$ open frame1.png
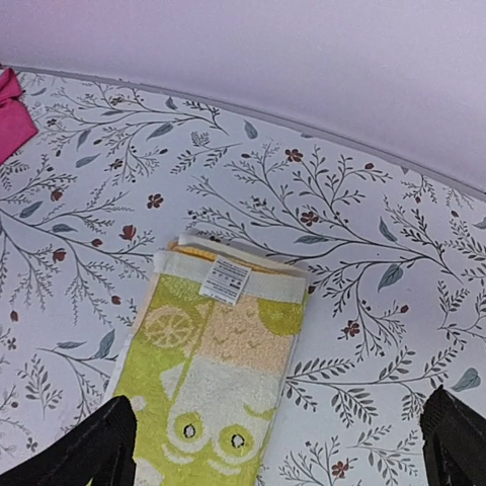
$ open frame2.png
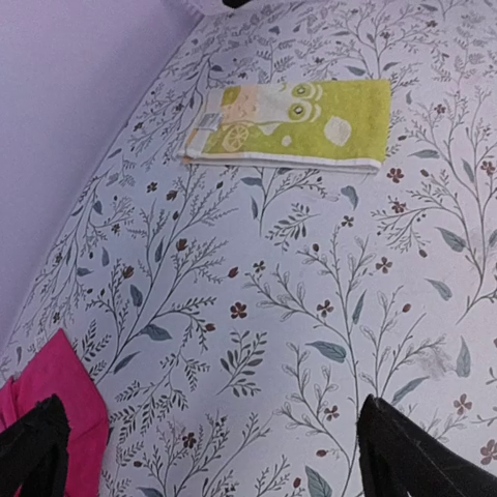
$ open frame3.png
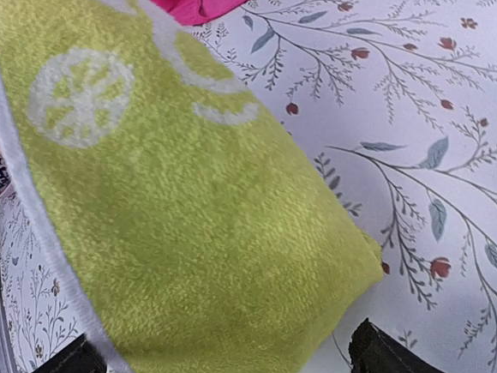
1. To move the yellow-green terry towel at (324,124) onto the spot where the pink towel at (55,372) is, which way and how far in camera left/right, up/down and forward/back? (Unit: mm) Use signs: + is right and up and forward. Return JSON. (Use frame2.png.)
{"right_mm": -310, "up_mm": -282, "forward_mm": 38}
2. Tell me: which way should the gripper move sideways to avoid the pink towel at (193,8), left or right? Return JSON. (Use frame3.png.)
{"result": "right"}
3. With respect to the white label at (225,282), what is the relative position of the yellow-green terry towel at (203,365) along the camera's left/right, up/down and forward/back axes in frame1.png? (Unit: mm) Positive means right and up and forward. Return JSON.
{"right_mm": -14, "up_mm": -59, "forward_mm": -26}
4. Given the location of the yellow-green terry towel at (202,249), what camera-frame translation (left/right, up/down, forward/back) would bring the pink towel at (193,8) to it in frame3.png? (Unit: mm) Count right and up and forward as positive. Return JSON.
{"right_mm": 37, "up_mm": -268, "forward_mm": -256}
